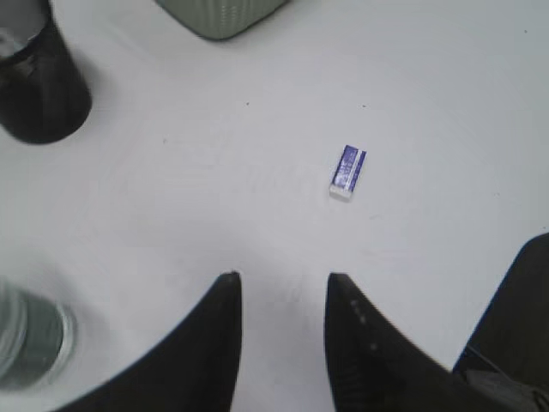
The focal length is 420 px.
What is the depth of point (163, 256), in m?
0.34
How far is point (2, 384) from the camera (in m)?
0.24
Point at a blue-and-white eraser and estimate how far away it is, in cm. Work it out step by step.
Pixel: (347, 172)
Edges: (338, 198), (356, 148)
Size in pixels = sqrt((356 - 338)**2 + (198 - 148)**2) = 53 px
Real size ~ 4.7 cm
Depth = focal length * real size / size in pixels = 420 * 4.7 / 53 = 37.2 cm
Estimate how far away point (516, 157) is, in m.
0.40
